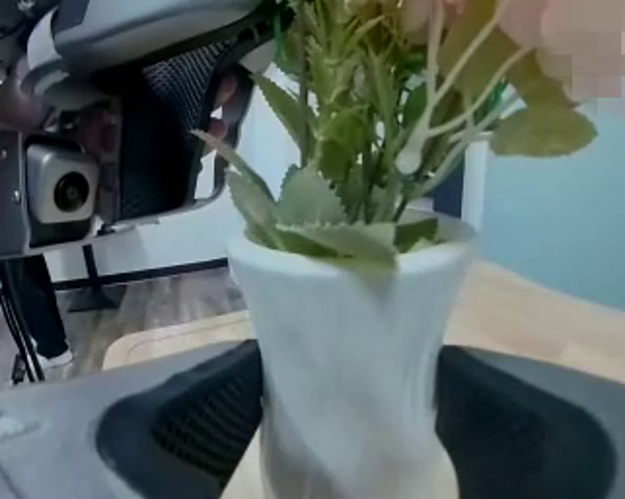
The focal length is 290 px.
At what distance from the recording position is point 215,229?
275.1cm

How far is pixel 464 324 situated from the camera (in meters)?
0.468

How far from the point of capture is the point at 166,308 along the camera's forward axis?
7.306ft

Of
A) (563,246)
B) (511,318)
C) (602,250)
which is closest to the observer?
(511,318)

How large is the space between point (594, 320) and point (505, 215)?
0.628 metres

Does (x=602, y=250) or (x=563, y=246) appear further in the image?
(x=563, y=246)

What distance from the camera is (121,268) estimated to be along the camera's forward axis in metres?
2.520

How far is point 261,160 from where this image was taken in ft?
7.161

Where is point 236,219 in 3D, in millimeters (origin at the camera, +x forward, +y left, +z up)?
(2796, 735, 282)

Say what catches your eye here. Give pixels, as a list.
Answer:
- white vase (349,375)
- green stems (357,100)

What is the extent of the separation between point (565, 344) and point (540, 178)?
673 mm

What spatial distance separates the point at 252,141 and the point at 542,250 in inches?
86.42

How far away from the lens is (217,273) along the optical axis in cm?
279.1

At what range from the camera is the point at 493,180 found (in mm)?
950

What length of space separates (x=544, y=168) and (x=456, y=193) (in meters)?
0.344

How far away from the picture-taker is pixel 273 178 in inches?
78.75

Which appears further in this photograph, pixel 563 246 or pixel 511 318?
pixel 563 246

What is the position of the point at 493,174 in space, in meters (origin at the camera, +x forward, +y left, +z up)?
(0.944, -0.673, 0.265)
